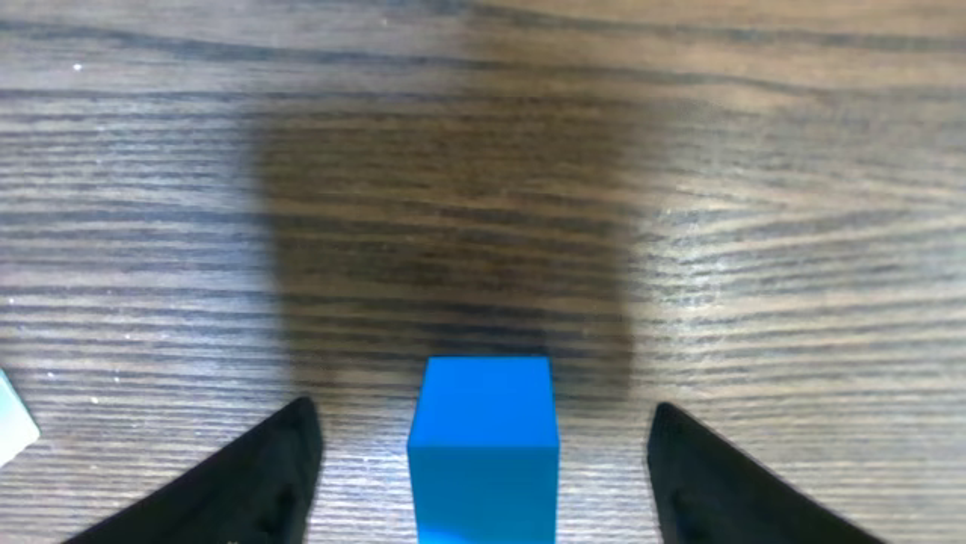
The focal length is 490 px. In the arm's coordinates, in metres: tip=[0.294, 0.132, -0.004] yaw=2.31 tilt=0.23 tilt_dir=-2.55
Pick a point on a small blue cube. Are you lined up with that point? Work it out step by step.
Small blue cube: pixel (485, 440)
Spot straight below the gripper: (485, 423)
Error right in the image ~ 0.000 m
Error up in the image ~ 0.008 m (measured parallel to the ground, though from here the point appears below the landing spot)
Image right, in the arm's axes = (cos(yaw), sin(yaw)) = (cos(2.31), sin(2.31)) = (-0.674, 0.739)
Image up, in the arm's axes = (-sin(yaw), cos(yaw)) = (-0.739, -0.674)
Move = error right * image right + error up * image up = 0.000 * (-0.674, 0.739) + 0.008 * (-0.739, -0.674) = (-0.006, -0.005) m
New position = tip + move = (0.294, 0.132) + (-0.006, -0.005) = (0.288, 0.127) m
Length of the move = sqrt((-0.006)**2 + (-0.005)**2) = 0.008 m
Lined up (within 0.02 m)? 0.008 < 0.02, so yes
